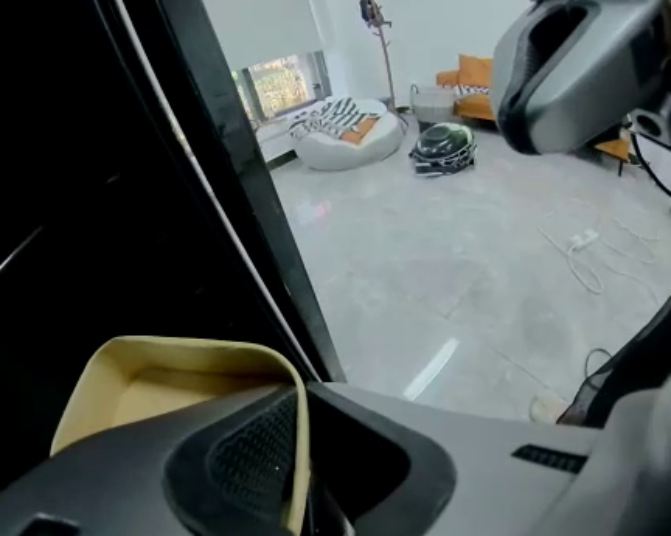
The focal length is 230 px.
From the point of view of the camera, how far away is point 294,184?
1.566 m

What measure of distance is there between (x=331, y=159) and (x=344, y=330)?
1.264 m

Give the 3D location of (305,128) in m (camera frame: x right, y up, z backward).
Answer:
(-0.204, 1.036, -1.572)

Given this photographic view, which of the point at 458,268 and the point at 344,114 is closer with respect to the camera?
the point at 458,268

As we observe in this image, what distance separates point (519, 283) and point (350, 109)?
1.696m

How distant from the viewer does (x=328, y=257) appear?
3.185 feet

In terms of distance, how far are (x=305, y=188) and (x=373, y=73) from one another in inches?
60.79

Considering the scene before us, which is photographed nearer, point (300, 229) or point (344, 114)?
point (300, 229)

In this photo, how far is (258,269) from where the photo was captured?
0.768ft

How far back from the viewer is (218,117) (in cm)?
14.2

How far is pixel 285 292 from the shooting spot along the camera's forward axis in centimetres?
26.6

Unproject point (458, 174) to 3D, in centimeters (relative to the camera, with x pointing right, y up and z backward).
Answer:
(75.3, 55.6, -130.4)

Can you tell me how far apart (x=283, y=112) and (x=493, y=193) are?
6.275ft

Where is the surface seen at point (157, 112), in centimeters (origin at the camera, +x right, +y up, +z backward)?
(-11.8, 10.8, -11.5)

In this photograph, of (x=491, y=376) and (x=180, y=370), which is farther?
(x=491, y=376)

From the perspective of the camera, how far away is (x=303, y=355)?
14.09 inches

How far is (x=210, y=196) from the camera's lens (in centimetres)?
17.1

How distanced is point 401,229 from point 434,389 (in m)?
0.672

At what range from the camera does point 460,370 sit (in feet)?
1.873

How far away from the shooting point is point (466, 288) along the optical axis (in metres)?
0.747

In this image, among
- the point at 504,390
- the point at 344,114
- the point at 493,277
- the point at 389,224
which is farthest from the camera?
the point at 344,114

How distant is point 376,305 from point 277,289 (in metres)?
0.554

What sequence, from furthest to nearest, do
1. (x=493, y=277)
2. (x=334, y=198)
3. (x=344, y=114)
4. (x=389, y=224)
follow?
(x=344, y=114), (x=334, y=198), (x=389, y=224), (x=493, y=277)
